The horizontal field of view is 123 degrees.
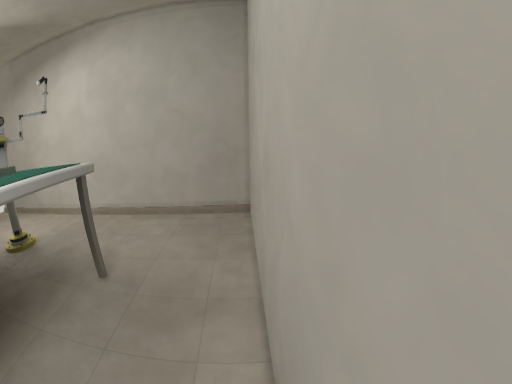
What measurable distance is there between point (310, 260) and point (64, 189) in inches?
127.07

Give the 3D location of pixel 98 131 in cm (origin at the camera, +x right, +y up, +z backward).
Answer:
(-177.5, 68.2, -221.6)

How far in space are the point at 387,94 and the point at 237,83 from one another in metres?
2.36

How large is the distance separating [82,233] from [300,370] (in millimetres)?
2346

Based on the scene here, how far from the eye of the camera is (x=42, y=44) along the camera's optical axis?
182.1cm

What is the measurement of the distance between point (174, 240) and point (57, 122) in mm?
2203

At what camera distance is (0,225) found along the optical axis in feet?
5.94

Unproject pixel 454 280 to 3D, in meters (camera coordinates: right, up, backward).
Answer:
(0.082, -0.036, -0.069)

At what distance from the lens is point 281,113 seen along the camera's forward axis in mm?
470

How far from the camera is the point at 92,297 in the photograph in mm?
1032

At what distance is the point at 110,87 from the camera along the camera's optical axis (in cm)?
211.0

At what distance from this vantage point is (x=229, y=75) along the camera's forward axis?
2193 millimetres

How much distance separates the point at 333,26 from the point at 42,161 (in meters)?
3.54

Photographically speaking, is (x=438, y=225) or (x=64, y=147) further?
(x=64, y=147)

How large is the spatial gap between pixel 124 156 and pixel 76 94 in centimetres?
104.6

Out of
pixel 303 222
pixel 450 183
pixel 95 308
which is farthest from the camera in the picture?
pixel 95 308

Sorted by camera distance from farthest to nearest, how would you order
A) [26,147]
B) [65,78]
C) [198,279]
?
[26,147] > [65,78] > [198,279]

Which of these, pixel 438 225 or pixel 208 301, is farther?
pixel 208 301

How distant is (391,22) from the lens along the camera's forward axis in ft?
0.31

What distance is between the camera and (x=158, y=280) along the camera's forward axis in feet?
4.19

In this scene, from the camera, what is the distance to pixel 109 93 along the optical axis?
2.13m

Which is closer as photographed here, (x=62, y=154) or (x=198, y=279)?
(x=198, y=279)

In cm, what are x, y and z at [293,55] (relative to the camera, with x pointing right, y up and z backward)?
(5.9, 21.5, -32.9)
